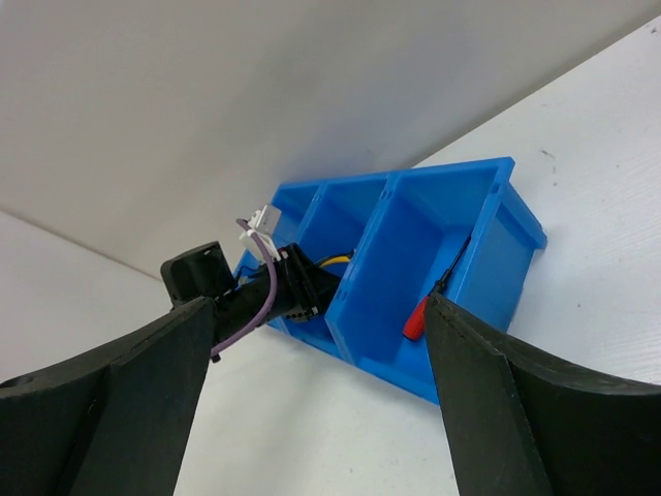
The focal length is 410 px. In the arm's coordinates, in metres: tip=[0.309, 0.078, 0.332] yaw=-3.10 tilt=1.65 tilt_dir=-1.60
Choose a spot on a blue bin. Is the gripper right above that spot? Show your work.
Blue bin: pixel (407, 221)
Where the gripper would land: (615, 486)
Gap right in the picture ≈ -0.075 m
Gap up in the picture ≈ 0.288 m
Picture right, in the arm's axes = (cos(yaw), sin(yaw)) = (cos(-3.10), sin(-3.10)) = (-0.999, -0.042)
Picture up, in the arm's axes = (-sin(yaw), cos(yaw)) = (0.042, -0.999)
Move = gap right * picture right + gap up * picture up = -0.075 * (-0.999, -0.042) + 0.288 * (0.042, -0.999) = (0.087, -0.285) m
Target = tip + move = (0.309, 0.078) + (0.087, -0.285) = (0.396, -0.207) m
Length of the move = sqrt(0.087^2 + (-0.285)^2) = 0.298 m
Lined up (within 0.02 m)? 0.298 >= 0.02, so no
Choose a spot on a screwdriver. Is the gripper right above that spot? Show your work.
Screwdriver: pixel (414, 328)
Where the gripper would land: (615, 486)
Gap right in the picture ≈ -0.123 m
Gap up in the picture ≈ 0.184 m
Picture right, in the arm's axes = (cos(yaw), sin(yaw)) = (cos(-3.10), sin(-3.10)) = (-0.999, -0.042)
Picture up, in the arm's axes = (-sin(yaw), cos(yaw)) = (0.042, -0.999)
Move = gap right * picture right + gap up * picture up = -0.123 * (-0.999, -0.042) + 0.184 * (0.042, -0.999) = (0.131, -0.179) m
Target = tip + move = (0.309, 0.078) + (0.131, -0.179) = (0.440, -0.101) m
Length of the move = sqrt(0.131^2 + (-0.179)^2) = 0.222 m
Lined up (within 0.02 m)? 0.222 >= 0.02, so no
